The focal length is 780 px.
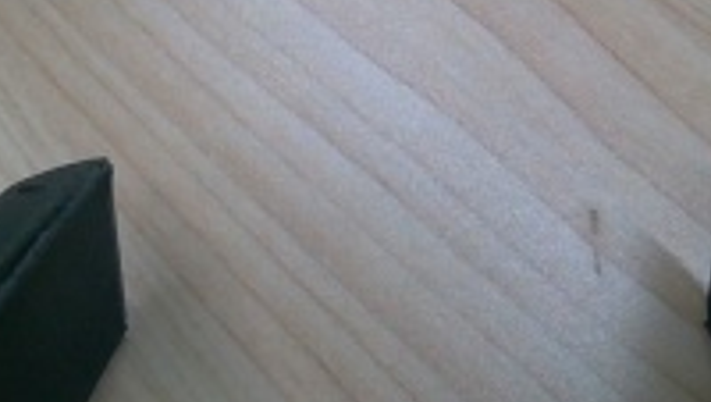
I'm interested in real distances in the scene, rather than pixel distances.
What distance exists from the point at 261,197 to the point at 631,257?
53mm

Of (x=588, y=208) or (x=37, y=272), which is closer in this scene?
(x=37, y=272)

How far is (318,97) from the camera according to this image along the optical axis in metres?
0.118

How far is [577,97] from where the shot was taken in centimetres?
11.9

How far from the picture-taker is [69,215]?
0.247 feet

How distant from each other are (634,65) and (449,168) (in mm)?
36

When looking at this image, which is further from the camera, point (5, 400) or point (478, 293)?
point (478, 293)

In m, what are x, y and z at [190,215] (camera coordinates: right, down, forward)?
(-0.023, 0.002, 0.110)

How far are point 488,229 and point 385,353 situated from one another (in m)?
0.023

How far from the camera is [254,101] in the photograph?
0.118 meters

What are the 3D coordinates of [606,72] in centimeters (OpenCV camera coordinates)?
(3.9, -2.0, 12.1)

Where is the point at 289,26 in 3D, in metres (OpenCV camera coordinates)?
(-0.011, -0.028, 0.124)

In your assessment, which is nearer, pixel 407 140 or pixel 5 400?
pixel 5 400

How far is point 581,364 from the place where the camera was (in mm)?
102

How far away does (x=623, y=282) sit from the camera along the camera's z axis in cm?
10.6

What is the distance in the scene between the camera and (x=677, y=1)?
4.99 inches

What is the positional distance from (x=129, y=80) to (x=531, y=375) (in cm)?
7.3

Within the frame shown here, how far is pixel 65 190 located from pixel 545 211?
0.214 ft

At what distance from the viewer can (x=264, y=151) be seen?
11.4 centimetres

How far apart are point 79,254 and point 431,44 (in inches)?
2.64

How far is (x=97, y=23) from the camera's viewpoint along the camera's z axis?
12.4 cm
